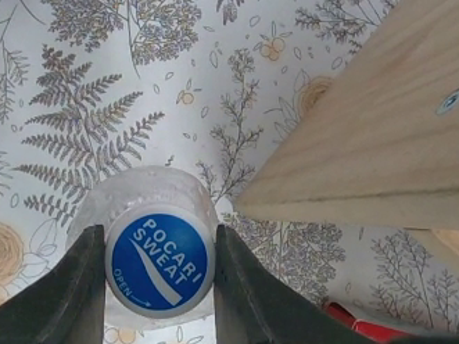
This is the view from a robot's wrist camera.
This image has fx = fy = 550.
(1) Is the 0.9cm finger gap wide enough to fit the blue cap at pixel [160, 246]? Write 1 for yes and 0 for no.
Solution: 0
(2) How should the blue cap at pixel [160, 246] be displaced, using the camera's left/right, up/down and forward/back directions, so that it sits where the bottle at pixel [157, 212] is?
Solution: Left: 0.1cm, up: 0.8cm, back: 0.1cm.
